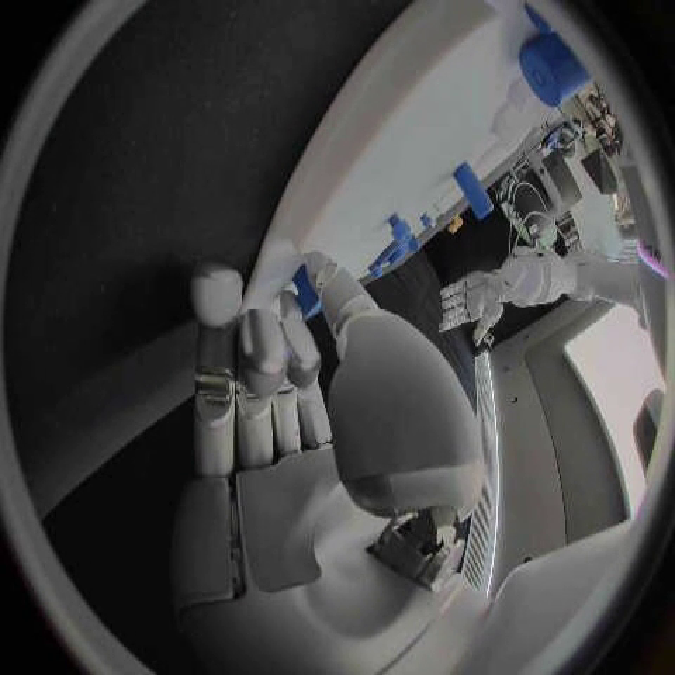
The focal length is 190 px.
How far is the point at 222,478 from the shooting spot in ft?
0.228

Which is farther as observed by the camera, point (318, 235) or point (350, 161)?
point (318, 235)

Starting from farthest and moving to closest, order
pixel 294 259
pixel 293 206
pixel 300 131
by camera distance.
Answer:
pixel 294 259, pixel 293 206, pixel 300 131

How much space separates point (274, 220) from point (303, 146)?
29 mm

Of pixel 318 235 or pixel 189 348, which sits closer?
pixel 318 235

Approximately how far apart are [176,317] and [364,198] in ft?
0.348

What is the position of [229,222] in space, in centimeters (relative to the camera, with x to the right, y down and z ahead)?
(-4.1, -3.7, 6.4)

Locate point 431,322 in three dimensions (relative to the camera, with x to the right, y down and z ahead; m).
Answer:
(0.884, -0.104, 1.570)

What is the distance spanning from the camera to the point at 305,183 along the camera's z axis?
63 mm

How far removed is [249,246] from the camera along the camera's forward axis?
0.085 meters

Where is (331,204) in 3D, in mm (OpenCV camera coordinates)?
(-1, -40, 64)

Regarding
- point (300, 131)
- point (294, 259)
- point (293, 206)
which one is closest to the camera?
point (300, 131)

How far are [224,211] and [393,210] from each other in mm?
101

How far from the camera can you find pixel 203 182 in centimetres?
4.2

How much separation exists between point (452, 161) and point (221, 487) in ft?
0.636

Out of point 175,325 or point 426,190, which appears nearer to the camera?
point 175,325

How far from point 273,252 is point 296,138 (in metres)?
0.045

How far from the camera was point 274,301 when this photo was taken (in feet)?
0.478

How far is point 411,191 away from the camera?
0.334ft

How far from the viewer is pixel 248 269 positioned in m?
0.098

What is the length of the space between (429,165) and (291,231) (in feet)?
0.265

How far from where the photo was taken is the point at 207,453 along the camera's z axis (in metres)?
0.068

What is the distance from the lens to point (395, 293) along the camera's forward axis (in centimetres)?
126.8
